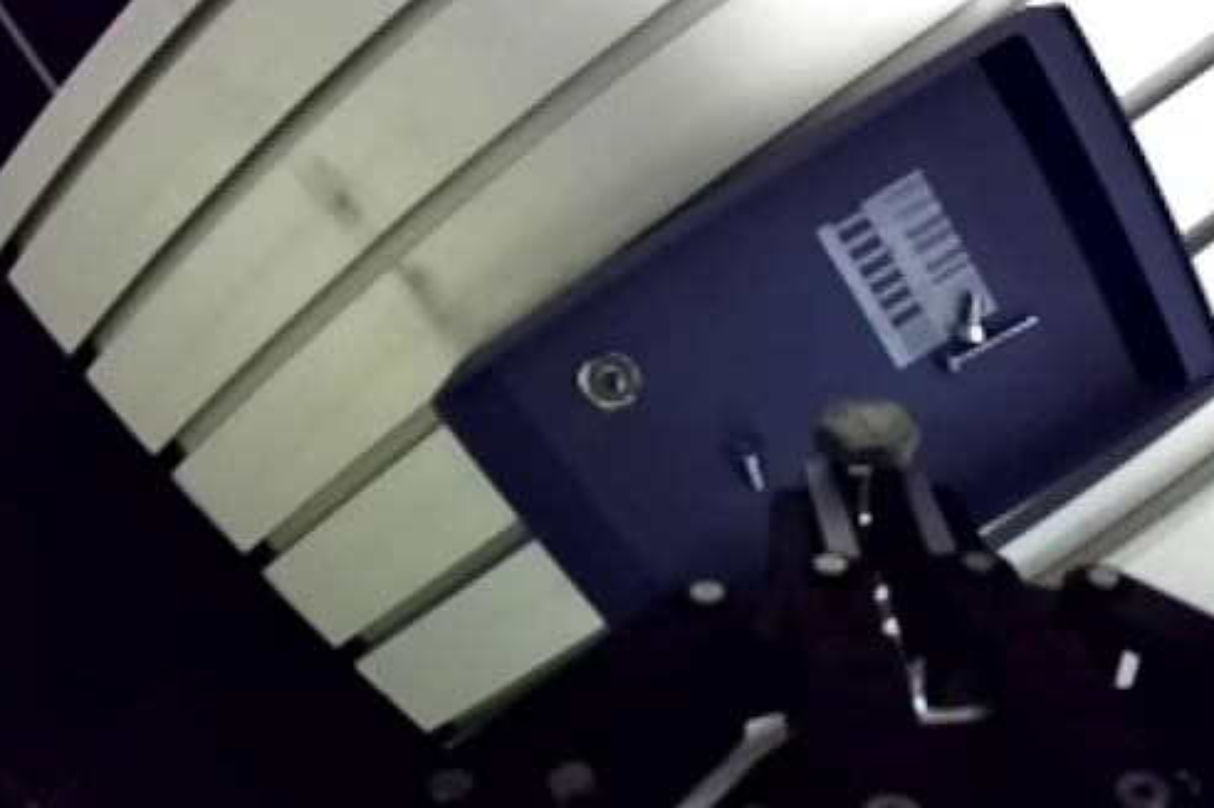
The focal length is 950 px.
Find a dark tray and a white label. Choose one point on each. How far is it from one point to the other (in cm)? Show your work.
Dark tray: at (715, 310), depth ≈ 27.9 cm
White label: at (901, 255), depth ≈ 27.2 cm
Difference in the image plane ≈ 5.7 cm
Depth difference = 27.9 − 27.2 = 0.7 cm
Straight-line distance = √(difference in the image plane² + depth difference²) = √(5.7² + 0.7²) = 5.7 cm
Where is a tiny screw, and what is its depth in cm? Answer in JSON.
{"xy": [742, 453], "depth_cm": 29.3}
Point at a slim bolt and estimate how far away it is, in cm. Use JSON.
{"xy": [975, 324], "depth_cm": 27.4}
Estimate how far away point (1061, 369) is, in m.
0.28
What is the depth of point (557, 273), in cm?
28.2
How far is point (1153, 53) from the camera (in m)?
0.25
